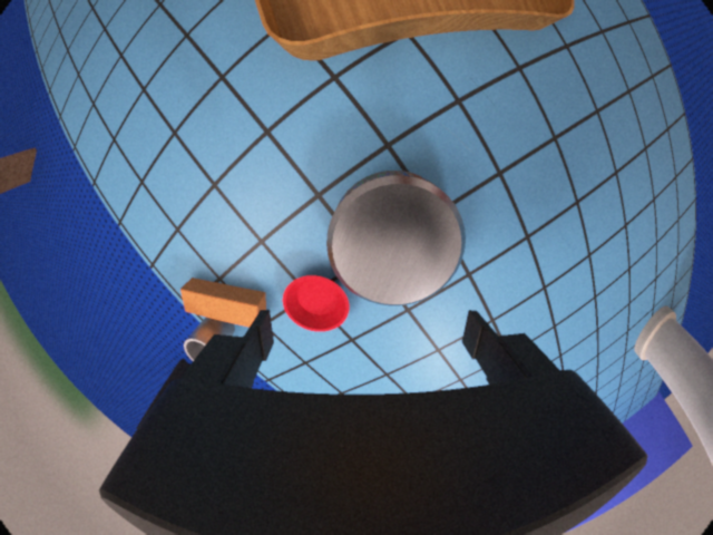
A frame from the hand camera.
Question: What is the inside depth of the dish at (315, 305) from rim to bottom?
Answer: 1.1cm

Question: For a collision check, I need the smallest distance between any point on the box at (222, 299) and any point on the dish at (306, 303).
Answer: 1.8cm

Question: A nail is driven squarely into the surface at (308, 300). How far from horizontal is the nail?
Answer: 90°

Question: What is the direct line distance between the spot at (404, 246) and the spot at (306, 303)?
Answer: 10.1cm

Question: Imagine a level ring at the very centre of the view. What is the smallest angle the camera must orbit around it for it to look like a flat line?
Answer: 63°

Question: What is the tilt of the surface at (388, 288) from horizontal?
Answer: 0°

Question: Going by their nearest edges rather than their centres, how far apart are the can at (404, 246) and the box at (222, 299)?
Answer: 7.2cm

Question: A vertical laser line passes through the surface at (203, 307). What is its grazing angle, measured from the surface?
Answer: 90°

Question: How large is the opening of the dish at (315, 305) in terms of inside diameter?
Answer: 4.7cm

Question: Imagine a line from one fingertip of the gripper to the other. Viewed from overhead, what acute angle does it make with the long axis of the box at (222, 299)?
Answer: 7°

